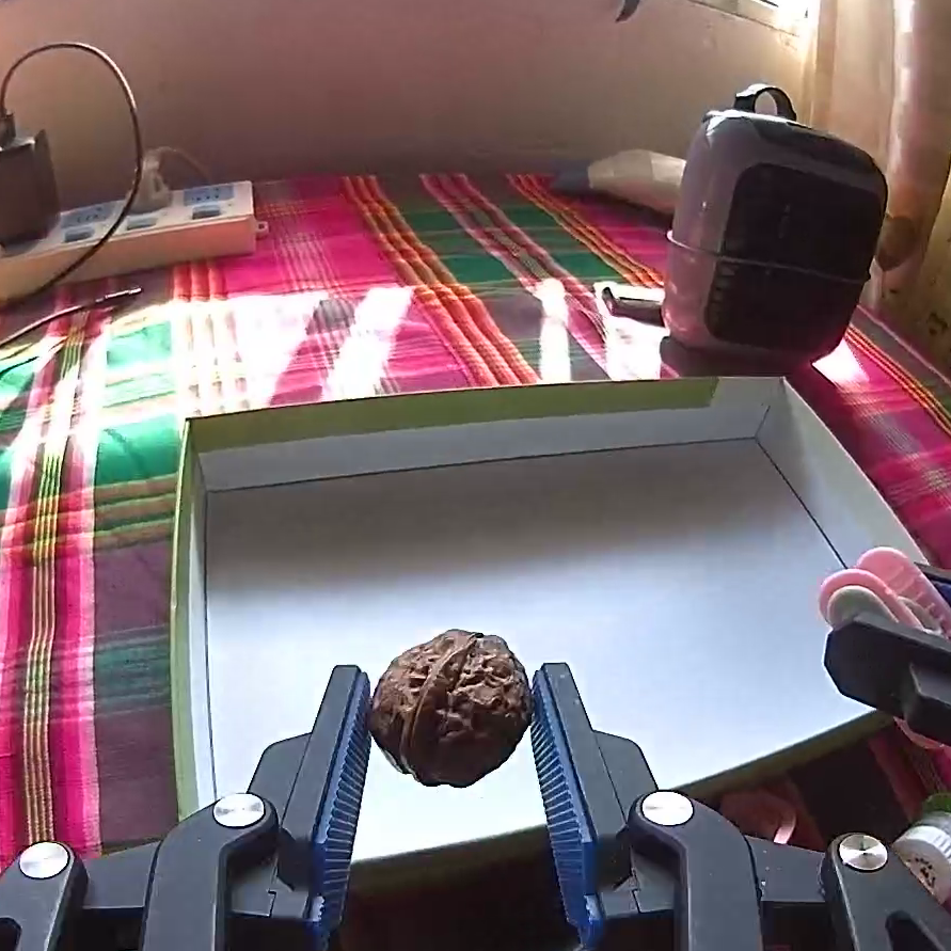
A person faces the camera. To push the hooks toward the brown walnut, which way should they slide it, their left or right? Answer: right
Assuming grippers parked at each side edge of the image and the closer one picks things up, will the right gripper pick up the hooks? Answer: yes
